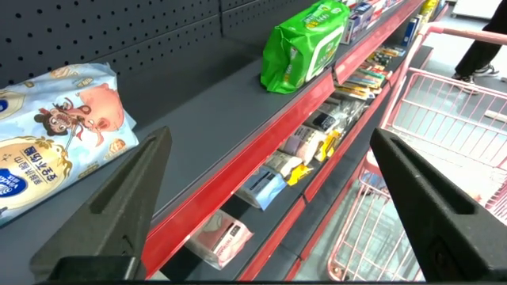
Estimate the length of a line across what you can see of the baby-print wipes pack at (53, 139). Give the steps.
Physical size ≈ 12.4 cm
Edges: (29, 79), (71, 184)
Size in pixels = √((71 - 29)² + (184 - 79)²) = 113 px
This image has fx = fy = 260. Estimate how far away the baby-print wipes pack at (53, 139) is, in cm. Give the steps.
Depth = focal length × physical size / size in pixels = 260 × 12.4 / 113 = 28.5 cm
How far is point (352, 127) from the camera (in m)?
1.031
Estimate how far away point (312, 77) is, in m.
0.475
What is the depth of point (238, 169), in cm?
35.2
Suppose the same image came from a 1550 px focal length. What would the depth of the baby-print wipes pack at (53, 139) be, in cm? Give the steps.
Depth = focal length × physical size / size in pixels = 1550 × 12.4 / 113 = 170.1 cm
